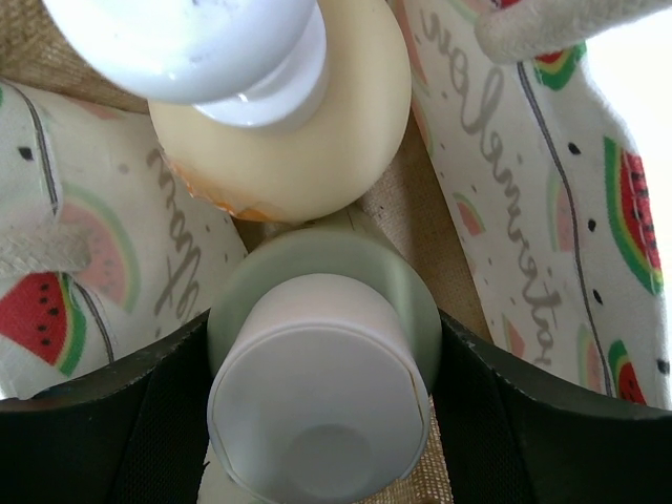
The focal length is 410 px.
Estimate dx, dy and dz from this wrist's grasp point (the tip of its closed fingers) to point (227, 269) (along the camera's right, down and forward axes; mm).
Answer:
(-48, -14, 47)

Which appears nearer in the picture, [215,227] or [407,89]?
[407,89]

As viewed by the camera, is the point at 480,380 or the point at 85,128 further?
the point at 85,128

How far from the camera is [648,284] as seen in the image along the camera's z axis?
0.085 m

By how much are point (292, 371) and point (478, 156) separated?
0.112 meters

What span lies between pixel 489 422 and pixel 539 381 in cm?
1.4

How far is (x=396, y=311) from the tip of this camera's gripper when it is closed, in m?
0.045

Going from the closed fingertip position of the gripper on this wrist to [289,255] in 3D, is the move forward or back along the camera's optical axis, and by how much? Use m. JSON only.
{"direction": "back", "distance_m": 0.040}

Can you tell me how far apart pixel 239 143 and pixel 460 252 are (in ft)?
0.531

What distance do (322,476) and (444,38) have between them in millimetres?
129

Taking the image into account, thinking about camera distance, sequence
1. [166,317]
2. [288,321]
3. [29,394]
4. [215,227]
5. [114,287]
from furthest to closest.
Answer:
[215,227], [166,317], [114,287], [29,394], [288,321]

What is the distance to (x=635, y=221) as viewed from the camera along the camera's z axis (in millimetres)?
82

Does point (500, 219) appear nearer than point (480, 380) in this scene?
No

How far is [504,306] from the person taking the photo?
0.191 m

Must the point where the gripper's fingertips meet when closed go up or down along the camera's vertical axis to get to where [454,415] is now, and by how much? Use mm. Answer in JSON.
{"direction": "down", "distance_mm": 23}

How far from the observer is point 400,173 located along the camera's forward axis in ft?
0.745

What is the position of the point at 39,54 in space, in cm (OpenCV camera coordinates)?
(-6.9, -4.7, 9.5)

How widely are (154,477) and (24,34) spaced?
0.324 feet

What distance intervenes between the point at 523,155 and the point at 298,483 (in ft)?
0.344

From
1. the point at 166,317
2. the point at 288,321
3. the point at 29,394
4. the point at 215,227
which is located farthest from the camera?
the point at 215,227

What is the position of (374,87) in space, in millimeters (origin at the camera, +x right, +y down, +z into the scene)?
(10, -44, 107)

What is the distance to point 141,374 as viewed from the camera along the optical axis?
0.084m

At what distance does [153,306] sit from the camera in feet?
0.473

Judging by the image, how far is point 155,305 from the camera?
14.5 cm

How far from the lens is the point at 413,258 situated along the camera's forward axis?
0.762 ft

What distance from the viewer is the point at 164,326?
0.148m

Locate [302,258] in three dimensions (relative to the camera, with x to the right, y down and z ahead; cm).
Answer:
(-0.9, 0.1, 10.8)
